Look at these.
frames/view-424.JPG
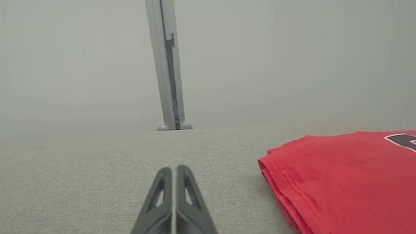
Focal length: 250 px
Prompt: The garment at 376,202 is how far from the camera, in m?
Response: 0.226 m

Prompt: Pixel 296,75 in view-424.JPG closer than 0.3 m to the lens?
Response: no

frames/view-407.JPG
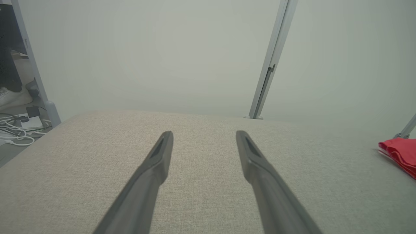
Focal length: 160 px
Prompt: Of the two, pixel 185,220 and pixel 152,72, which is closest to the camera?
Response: pixel 185,220

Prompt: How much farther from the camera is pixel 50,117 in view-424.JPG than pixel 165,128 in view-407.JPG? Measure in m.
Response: 0.366 m

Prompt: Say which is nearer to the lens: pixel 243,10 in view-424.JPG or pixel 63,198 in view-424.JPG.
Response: pixel 63,198 in view-424.JPG

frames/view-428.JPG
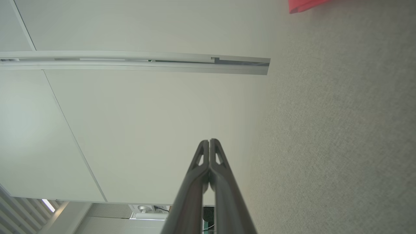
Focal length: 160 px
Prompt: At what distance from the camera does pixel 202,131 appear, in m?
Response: 0.859 m

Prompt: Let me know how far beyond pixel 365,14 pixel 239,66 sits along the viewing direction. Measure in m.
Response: 0.558 m

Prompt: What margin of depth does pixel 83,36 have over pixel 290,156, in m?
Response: 0.357 m

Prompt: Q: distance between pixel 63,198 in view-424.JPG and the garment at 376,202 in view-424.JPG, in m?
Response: 0.346 m

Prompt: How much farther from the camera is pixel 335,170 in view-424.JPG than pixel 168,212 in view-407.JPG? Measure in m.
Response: 0.052 m

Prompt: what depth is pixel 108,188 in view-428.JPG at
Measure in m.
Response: 1.077 m

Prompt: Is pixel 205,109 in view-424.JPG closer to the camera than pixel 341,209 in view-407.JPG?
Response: no

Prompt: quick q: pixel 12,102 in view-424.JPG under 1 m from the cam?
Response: yes

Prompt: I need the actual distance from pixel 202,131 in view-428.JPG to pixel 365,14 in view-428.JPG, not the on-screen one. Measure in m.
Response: 0.756 m

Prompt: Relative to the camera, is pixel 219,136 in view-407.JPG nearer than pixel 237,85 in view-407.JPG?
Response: yes

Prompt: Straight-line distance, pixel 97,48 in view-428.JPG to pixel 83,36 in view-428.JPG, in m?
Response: 0.058 m

